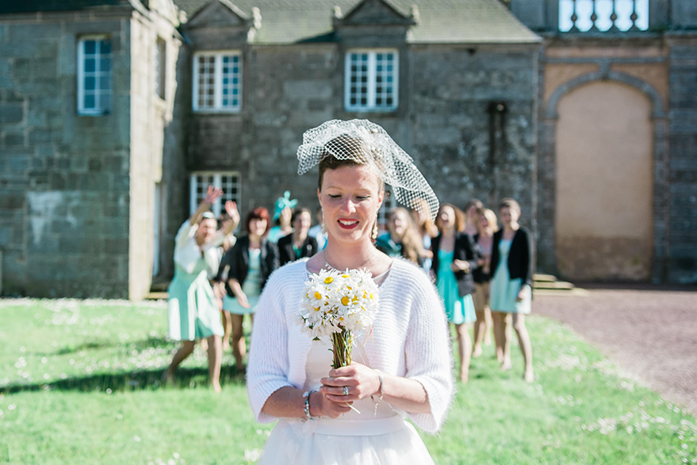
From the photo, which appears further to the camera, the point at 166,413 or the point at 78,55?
the point at 78,55

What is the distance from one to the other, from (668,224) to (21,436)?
19988 mm

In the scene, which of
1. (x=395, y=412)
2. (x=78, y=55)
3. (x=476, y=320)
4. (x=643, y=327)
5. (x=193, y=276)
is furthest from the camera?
(x=78, y=55)

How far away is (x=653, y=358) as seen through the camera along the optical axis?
885 centimetres

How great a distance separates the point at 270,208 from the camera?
55.5 feet

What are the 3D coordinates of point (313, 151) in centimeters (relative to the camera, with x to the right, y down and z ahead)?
(-14, -33, 247)

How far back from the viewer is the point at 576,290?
17188 millimetres

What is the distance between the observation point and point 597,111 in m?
20.3

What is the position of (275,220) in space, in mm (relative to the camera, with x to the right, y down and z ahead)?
(-1124, -189, 9450)

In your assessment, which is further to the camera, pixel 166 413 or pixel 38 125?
pixel 38 125

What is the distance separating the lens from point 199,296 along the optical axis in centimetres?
687

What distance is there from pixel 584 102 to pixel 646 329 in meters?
11.1

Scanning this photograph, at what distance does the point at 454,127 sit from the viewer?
16689mm

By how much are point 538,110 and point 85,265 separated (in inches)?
576

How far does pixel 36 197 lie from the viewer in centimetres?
1465

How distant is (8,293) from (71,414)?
10556 millimetres

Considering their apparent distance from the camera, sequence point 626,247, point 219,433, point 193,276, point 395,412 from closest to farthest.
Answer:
point 395,412, point 219,433, point 193,276, point 626,247

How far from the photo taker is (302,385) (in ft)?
7.66

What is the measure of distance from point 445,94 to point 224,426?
13010 mm

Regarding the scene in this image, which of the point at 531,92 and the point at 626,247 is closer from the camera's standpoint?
the point at 531,92

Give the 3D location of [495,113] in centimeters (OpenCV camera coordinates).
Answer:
(393, -317, 1644)

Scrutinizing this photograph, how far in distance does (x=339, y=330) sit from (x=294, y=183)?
14.8m

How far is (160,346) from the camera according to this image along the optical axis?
8971mm
